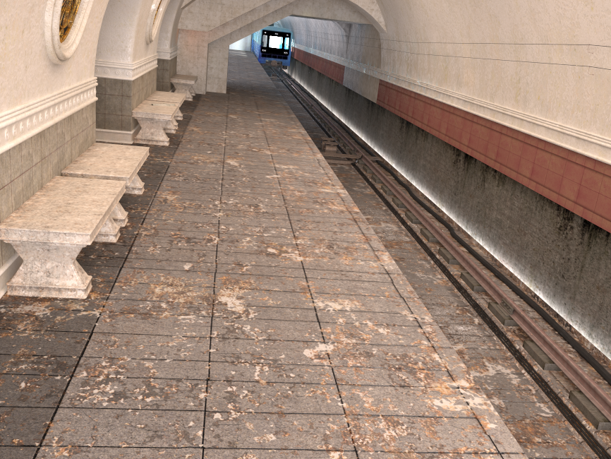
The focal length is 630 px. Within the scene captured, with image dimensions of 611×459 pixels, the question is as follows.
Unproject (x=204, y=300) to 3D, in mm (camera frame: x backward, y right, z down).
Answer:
(-4634, -744, 526)

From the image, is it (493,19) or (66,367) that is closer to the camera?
(66,367)

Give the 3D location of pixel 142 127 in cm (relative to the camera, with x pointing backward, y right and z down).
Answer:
(-1001, -259, -162)

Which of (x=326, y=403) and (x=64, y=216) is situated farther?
(x=64, y=216)

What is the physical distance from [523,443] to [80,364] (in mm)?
3705

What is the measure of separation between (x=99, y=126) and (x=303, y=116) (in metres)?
15.2

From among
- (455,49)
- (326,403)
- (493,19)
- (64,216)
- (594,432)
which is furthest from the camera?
(455,49)

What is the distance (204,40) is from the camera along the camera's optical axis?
1736 cm

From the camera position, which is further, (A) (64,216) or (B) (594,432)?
(B) (594,432)

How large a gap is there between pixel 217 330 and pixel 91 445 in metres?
1.36

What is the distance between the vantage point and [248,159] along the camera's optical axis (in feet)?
31.9

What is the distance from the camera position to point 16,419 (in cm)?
308

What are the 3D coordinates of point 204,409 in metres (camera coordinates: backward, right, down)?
(-3.32, -0.54, 0.96)

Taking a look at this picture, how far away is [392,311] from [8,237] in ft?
9.13

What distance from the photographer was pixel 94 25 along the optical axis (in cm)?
653

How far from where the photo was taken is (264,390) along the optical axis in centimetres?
356

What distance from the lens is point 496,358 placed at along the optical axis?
671cm

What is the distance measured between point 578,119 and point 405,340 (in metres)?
4.43

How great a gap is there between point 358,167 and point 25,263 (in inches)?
462

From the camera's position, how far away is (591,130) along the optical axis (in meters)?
7.09

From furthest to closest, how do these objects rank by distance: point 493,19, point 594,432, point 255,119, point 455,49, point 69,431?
point 255,119
point 455,49
point 493,19
point 594,432
point 69,431

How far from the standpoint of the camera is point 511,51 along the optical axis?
902cm

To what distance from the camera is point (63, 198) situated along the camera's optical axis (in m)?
4.99
